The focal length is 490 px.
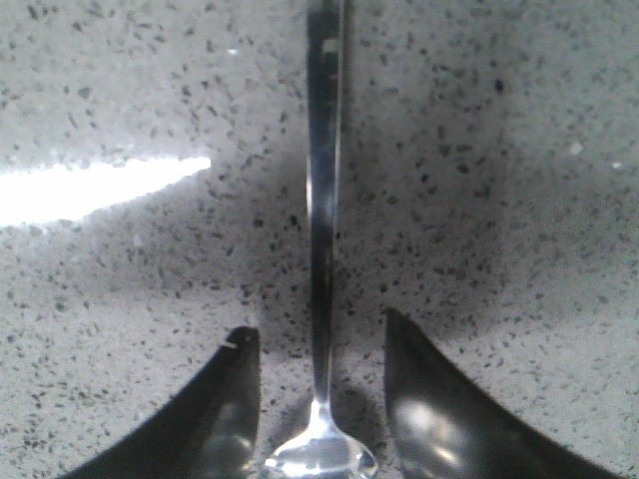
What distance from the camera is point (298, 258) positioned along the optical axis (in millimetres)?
129

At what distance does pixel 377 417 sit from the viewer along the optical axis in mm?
150

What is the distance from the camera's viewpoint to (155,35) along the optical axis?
108 millimetres

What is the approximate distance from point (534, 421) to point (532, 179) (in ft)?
0.263

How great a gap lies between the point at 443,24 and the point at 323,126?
3.6 centimetres

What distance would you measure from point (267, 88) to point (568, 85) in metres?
0.073

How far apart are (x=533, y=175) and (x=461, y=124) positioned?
2.5 cm

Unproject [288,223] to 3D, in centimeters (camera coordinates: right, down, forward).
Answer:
(-0.7, -0.1, 12.6)

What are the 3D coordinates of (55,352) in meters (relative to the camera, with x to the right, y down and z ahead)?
(-0.069, 0.033, 0.131)

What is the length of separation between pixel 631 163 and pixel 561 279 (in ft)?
0.117

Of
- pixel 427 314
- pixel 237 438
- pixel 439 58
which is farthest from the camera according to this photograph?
pixel 427 314

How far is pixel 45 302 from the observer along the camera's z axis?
0.126 metres

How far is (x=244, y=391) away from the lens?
0.092 metres

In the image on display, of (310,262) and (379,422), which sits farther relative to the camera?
(379,422)

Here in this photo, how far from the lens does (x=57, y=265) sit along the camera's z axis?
0.405 ft

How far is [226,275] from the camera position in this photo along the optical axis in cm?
12.9

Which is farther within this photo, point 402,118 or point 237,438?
point 402,118

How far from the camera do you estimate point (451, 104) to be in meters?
0.120

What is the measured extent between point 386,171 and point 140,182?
0.198ft

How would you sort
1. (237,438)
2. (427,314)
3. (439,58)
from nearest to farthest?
(237,438) < (439,58) < (427,314)

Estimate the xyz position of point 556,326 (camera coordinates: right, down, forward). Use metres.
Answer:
(0.070, 0.029, 0.145)

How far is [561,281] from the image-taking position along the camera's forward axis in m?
0.140
